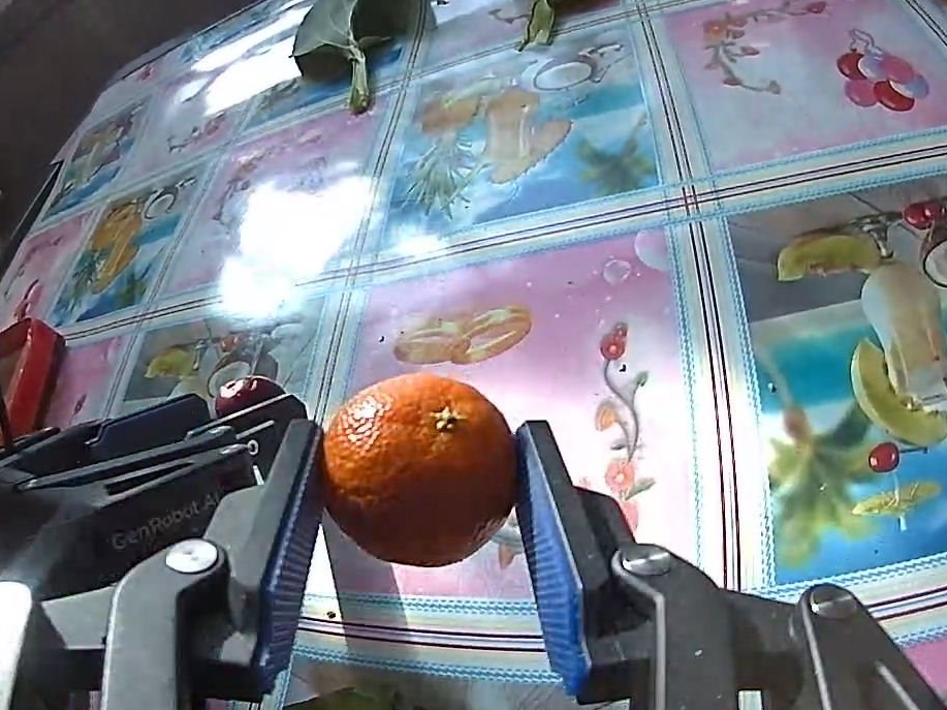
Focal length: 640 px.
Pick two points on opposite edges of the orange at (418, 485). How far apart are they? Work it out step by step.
Real span: about 3.8 cm
Edge pixels: (418, 373), (418, 566)
Span in pixels = 566 - 373 = 193 px
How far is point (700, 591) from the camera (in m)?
0.067
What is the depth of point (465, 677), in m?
0.154
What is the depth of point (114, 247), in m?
0.426
